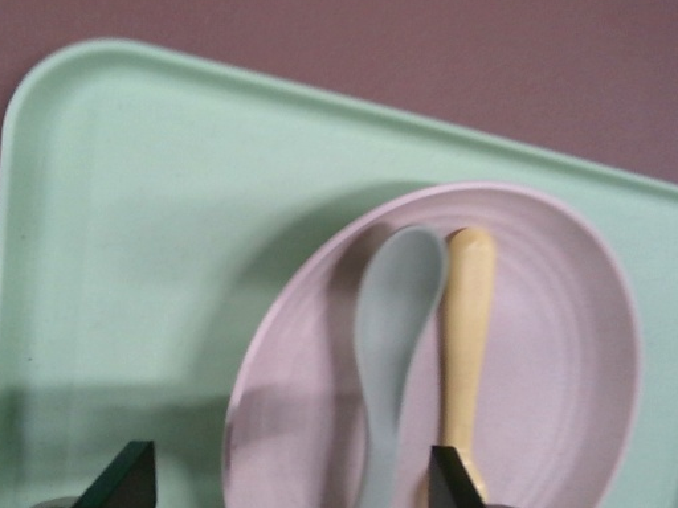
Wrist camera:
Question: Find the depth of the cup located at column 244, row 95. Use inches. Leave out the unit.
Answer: can't see any cup

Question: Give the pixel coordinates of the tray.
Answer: column 135, row 266

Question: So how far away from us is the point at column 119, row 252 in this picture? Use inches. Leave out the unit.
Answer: 7

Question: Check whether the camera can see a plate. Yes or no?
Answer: yes

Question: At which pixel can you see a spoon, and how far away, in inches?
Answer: column 391, row 359, 8 inches

